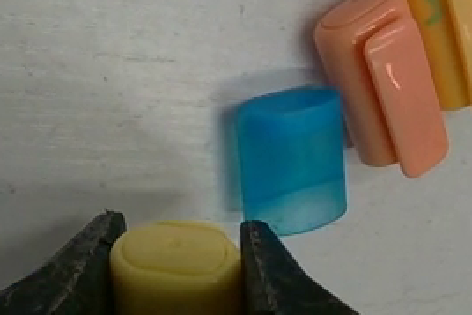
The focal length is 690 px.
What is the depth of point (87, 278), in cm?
10.7
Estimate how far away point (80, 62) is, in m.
0.144
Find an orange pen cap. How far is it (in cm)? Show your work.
Pixel: (367, 39)
Edges: (343, 102), (428, 68)
Span in pixels = sqrt((428 - 343)^2 + (102 - 68)^2) = 92 px
Real span: about 2.1 cm
Distance = focal length * real span / span in pixels = 690 * 2.1 / 92 = 15.8 cm
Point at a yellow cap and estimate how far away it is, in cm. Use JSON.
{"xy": [175, 271], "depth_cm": 12.3}
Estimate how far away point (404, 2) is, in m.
0.155
